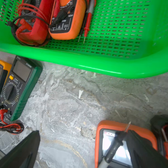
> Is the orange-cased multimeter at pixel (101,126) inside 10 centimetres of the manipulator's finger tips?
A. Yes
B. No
A. Yes
